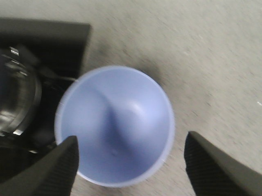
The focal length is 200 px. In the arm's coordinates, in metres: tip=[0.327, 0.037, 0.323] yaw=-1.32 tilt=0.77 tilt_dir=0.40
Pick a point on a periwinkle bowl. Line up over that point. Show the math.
Periwinkle bowl: at (115, 143)
Going straight down, the gripper lands at: (149, 162)
Error right in the picture ≈ -0.053 m
Error up in the picture ≈ 0.033 m
Picture right, in the arm's axes = (cos(yaw), sin(yaw)) = (cos(-1.32), sin(-1.32)) = (0.248, -0.969)
Picture up, in the arm's axes = (-sin(yaw), cos(yaw)) = (0.969, 0.248)
Move = error right × picture right + error up × picture up = -0.053 × (0.248, -0.969) + 0.033 × (0.969, 0.248) = (0.019, 0.060) m
Goal = tip + move = (0.327, 0.037) + (0.019, 0.060) = (0.346, 0.097) m
Length of the move = √(0.019² + 0.060²) = 0.063 m
Lined up before moving (within 0.02 m)? 0.063 ≥ 0.02, so no
